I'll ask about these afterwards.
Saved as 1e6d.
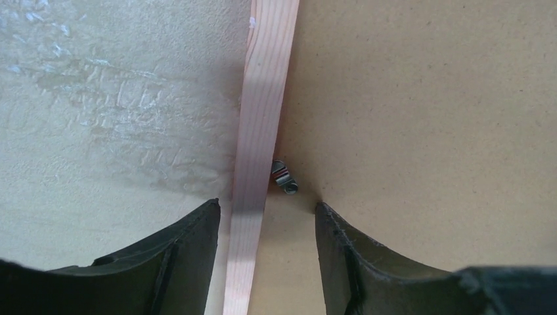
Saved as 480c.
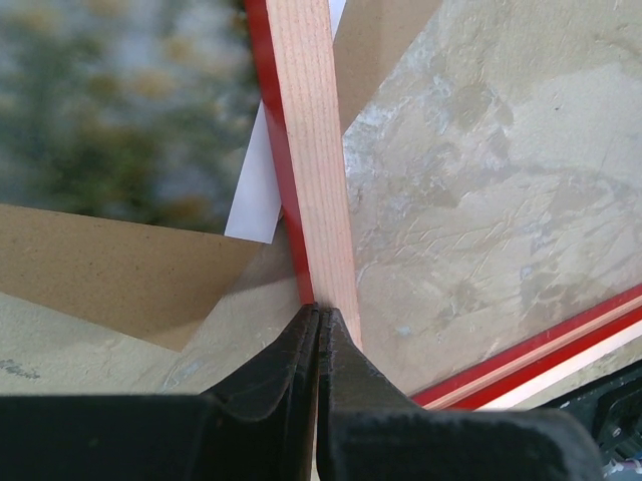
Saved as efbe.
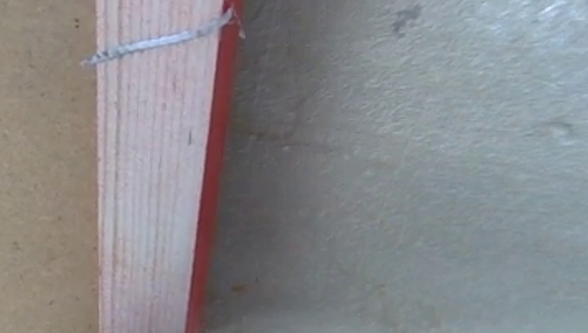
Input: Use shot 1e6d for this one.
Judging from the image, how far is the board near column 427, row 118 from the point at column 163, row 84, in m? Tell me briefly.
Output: Looks like 0.121 meters.
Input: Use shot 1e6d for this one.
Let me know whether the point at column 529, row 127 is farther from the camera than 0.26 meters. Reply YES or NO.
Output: NO
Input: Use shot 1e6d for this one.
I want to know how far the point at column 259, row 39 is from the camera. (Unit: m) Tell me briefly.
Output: 0.101 meters from the camera.
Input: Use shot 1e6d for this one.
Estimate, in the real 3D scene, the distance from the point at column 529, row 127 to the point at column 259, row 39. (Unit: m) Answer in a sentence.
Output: I'd say 0.141 meters.
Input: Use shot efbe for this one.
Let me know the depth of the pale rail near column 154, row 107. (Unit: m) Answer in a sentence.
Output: It's 0.101 meters away.
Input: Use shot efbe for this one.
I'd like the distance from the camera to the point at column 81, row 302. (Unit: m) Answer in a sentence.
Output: I'd estimate 0.148 meters.
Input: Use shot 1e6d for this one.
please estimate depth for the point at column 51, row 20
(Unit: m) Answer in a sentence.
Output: That's 0.103 meters.
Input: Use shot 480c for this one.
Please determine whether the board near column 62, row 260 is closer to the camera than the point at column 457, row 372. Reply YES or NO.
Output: YES
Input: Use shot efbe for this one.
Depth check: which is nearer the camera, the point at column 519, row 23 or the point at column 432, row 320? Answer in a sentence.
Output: The closer one is the point at column 519, row 23.
